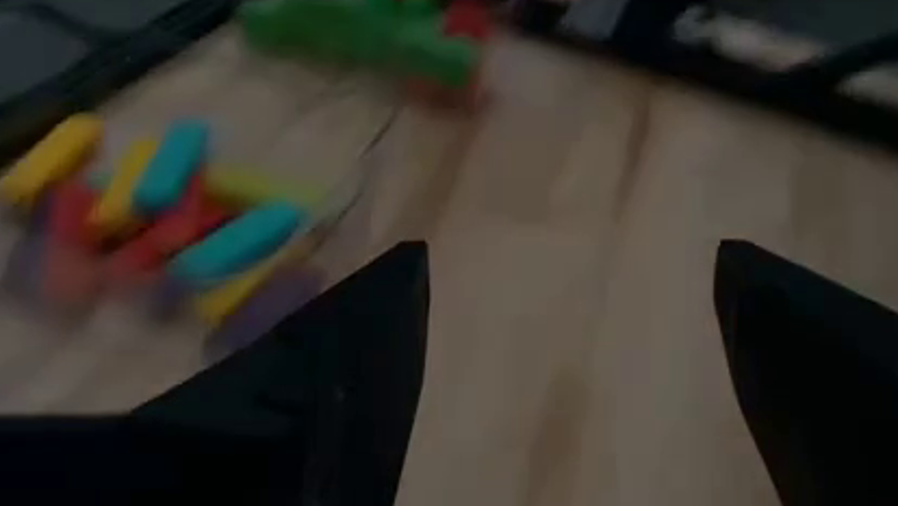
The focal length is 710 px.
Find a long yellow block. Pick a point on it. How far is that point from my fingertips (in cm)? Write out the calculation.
Where the fingertips would meet: pixel (582, 279), depth ≈ 11.0 cm
Long yellow block: pixel (220, 300), depth ≈ 39.1 cm
Ahead = object depth − fingertip depth = 39.1 − 11.0 = 28.1 cm
Right of the fingertips ≈ -17.6 cm
Down from the fingertips ≈ 6.1 cm
Total distance = √(ahead² + right² + down²) = √(28.1² + (-17.6)² + 6.1²) = 33.7 cm
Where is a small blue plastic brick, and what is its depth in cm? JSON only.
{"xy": [181, 153], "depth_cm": 43.5}
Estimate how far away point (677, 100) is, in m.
0.69
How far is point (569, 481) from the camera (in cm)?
36.6
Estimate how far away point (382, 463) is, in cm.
8.3
